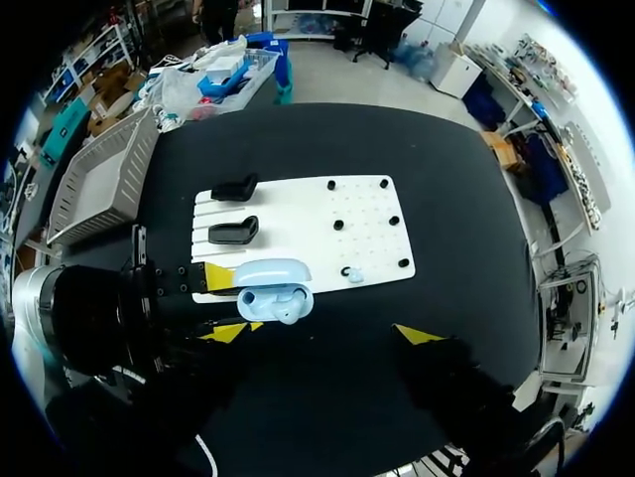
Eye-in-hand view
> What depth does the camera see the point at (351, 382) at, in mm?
232 mm.
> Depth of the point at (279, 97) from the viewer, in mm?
1003 mm.
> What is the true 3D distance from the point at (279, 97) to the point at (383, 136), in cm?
103.7 cm.
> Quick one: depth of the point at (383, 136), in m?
0.338 m.
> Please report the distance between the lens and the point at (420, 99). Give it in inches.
62.1 in.
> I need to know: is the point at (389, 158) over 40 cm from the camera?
Nope.
